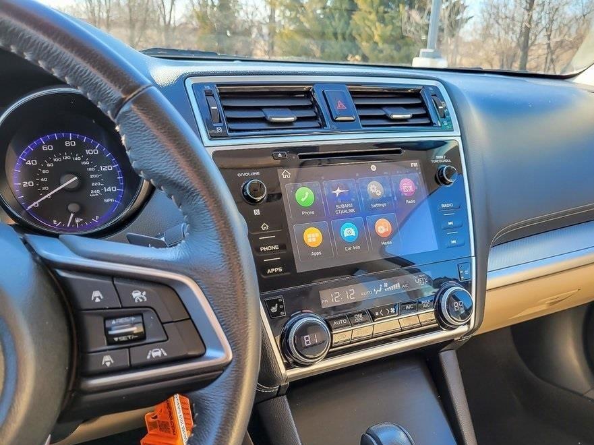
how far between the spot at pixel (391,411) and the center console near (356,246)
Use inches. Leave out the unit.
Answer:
7.9
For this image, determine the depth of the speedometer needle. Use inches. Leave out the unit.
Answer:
32.6
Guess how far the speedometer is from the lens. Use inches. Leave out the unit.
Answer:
32.6
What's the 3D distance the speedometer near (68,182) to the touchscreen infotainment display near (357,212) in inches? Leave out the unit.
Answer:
11.3
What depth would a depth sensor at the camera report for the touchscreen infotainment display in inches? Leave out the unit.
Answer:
35.6
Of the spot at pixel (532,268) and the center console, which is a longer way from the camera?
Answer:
spot at pixel (532,268)
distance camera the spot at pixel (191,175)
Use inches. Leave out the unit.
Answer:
25.1
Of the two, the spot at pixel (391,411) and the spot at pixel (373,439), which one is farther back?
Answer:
spot at pixel (391,411)
